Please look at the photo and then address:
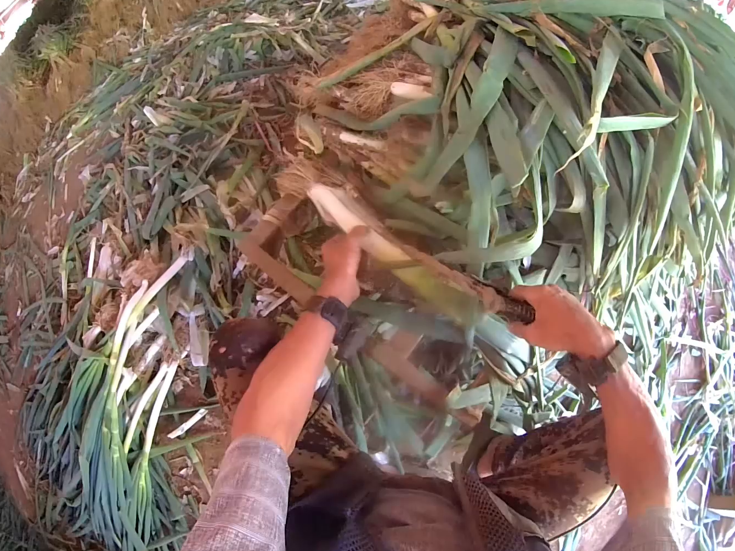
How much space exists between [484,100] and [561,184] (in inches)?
6.64

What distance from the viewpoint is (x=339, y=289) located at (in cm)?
48.7

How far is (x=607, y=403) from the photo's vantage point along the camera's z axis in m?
0.30

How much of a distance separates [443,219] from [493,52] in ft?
0.98

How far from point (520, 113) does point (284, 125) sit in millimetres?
890

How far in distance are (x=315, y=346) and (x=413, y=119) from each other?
0.40m

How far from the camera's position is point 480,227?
451 mm

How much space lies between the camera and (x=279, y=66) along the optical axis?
1214 millimetres

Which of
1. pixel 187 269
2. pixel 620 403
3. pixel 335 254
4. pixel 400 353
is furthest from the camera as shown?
pixel 187 269

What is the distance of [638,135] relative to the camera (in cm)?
33.2

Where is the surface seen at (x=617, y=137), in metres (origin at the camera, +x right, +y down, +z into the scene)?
(0.338, -0.196, 0.341)

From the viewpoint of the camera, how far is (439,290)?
0.52 meters

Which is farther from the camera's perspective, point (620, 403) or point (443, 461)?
point (443, 461)

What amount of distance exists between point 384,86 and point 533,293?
0.40 meters

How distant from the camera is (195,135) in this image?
3.416 feet

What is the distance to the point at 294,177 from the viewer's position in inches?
23.58

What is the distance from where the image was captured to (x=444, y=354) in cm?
88.9

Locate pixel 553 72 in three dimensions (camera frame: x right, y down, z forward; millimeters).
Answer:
(258, -297, 366)

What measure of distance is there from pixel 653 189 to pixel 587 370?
0.904 feet

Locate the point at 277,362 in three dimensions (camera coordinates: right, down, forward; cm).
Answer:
(-10.5, 10.0, 37.2)

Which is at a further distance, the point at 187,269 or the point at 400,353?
the point at 187,269

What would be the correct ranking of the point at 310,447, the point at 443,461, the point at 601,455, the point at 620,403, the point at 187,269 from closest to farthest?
the point at 620,403, the point at 601,455, the point at 310,447, the point at 443,461, the point at 187,269

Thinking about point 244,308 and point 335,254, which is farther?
point 244,308
